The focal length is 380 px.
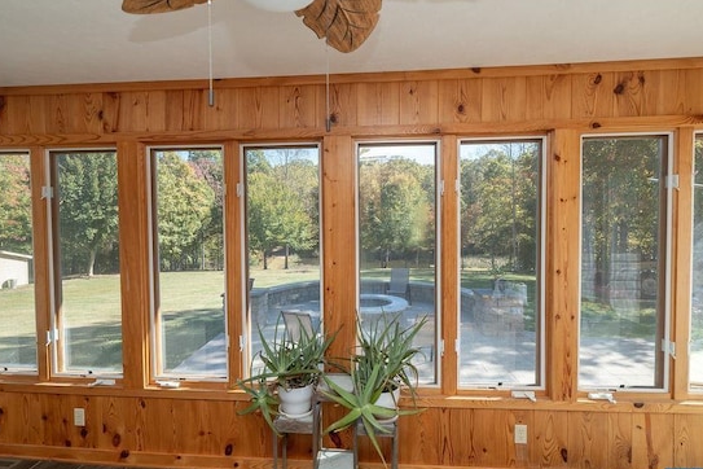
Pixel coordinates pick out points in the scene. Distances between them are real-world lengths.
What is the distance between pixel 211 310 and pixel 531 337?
2.00 meters

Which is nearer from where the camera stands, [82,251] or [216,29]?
[216,29]

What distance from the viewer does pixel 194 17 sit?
5.24 feet

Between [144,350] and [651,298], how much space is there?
3074 millimetres

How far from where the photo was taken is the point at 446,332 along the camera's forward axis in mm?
2293

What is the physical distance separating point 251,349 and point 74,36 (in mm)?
1899

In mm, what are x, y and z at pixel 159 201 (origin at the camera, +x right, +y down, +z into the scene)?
(-1243, -214, 2401)

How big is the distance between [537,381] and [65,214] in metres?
3.17

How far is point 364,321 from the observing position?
7.64ft

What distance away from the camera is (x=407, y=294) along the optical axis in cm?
234

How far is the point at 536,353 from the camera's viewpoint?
2324 millimetres

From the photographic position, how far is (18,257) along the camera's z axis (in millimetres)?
2439

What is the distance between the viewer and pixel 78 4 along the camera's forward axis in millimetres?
1483

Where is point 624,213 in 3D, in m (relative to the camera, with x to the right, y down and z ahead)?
(1.58, -0.12, 2.25)

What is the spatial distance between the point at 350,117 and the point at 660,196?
185cm

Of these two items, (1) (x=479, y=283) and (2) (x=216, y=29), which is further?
(1) (x=479, y=283)

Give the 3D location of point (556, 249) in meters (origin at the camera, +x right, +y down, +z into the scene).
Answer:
(1.16, 0.08, 2.20)

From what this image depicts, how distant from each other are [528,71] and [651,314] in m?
1.58

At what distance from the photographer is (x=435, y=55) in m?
2.00

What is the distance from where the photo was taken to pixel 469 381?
2335mm
